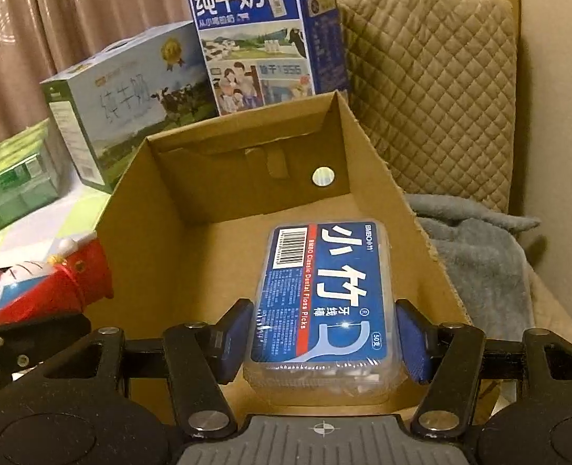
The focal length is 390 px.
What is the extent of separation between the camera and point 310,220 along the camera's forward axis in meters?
0.438

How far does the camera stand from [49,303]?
14.2 centimetres

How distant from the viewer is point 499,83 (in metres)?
0.642

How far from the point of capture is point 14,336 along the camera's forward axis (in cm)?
11.5

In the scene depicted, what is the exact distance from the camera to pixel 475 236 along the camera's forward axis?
2.184 feet

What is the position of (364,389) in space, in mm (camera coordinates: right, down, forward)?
(23, 48, 112)

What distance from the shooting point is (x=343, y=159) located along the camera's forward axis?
43.3 cm

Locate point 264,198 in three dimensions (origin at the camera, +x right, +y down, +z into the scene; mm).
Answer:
(-25, -39, 453)

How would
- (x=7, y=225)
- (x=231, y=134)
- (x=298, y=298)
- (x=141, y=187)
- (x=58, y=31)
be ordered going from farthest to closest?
(x=58, y=31)
(x=7, y=225)
(x=231, y=134)
(x=141, y=187)
(x=298, y=298)

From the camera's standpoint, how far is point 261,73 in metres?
0.578

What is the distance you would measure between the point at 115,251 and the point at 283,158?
0.686 ft

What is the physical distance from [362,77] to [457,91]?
0.192 m

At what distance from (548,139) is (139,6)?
142.0cm

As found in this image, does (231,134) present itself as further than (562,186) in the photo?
No

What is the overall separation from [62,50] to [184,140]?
1298 millimetres

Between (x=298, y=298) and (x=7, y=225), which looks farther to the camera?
(x=7, y=225)

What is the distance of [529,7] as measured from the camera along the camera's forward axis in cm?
59.2

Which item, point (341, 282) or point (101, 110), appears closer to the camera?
point (341, 282)

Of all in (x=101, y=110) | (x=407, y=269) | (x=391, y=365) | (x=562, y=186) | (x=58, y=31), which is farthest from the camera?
(x=58, y=31)

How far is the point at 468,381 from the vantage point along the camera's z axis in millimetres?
66

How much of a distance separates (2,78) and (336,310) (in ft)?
6.192

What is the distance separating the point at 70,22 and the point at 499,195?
5.222ft

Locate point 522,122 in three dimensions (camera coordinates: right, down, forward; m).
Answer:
(0.540, -0.251, 0.757)
